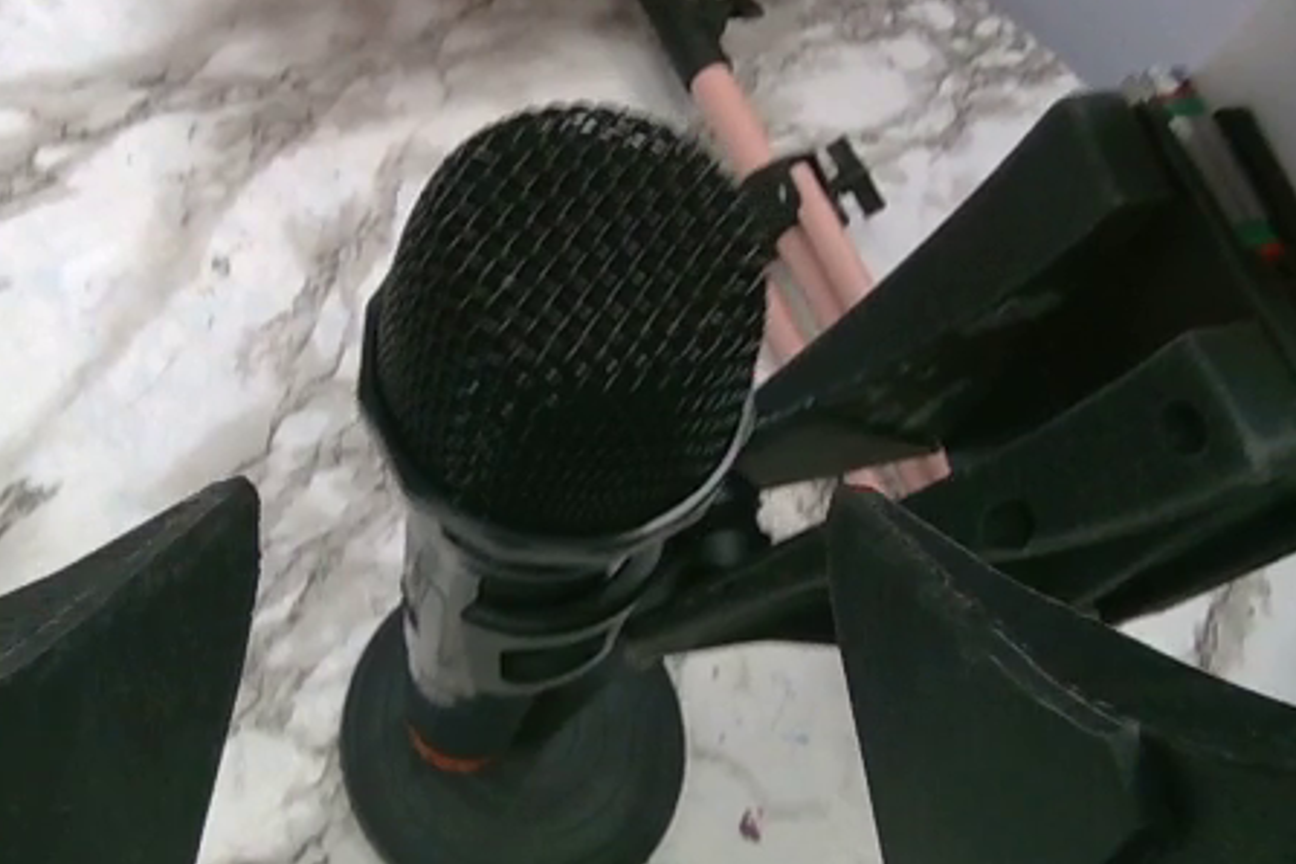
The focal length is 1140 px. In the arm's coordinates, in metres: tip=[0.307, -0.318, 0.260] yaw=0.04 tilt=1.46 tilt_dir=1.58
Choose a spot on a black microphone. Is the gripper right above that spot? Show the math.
Black microphone: at (566, 311)
Where the gripper would land: (540, 512)
Gap right in the picture: about -0.007 m (as if seen from straight overhead; perspective puts the point's pixel right of the landing spot)
Gap up in the picture: about 0.003 m
Picture right, in the arm's axes = (cos(yaw), sin(yaw)) = (cos(0.04), sin(0.04)) = (0.999, 0.040)
Picture up, in the arm's axes = (-sin(yaw), cos(yaw)) = (-0.040, 0.999)
Move = gap right * picture right + gap up * picture up = -0.007 * (0.999, 0.040) + 0.003 * (-0.040, 0.999) = (-0.007, 0.003) m
Target = tip + move = (0.307, -0.318) + (-0.007, 0.003) = (0.300, -0.315) m
Distance to move = sqrt((-0.007)^2 + 0.003^2) = 0.008 m
Lined up (within 0.02 m)? 0.008 < 0.02, so yes
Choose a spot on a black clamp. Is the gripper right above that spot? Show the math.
Black clamp: at (772, 192)
Where the gripper would land: (540, 512)
Gap right in the picture: about 0.135 m
Gap up in the picture: about 0.247 m
Picture right, in the arm's axes = (cos(yaw), sin(yaw)) = (cos(0.04), sin(0.04)) = (0.999, 0.040)
Picture up, in the arm's axes = (-sin(yaw), cos(yaw)) = (-0.040, 0.999)
Move = gap right * picture right + gap up * picture up = 0.135 * (0.999, 0.040) + 0.247 * (-0.040, 0.999) = (0.125, 0.252) m
Target = tip + move = (0.307, -0.318) + (0.125, 0.252) = (0.432, -0.066) m
Distance to move = sqrt(0.125^2 + 0.252^2) = 0.281 m
Lined up (within 0.02 m)? 0.281 >= 0.02, so no
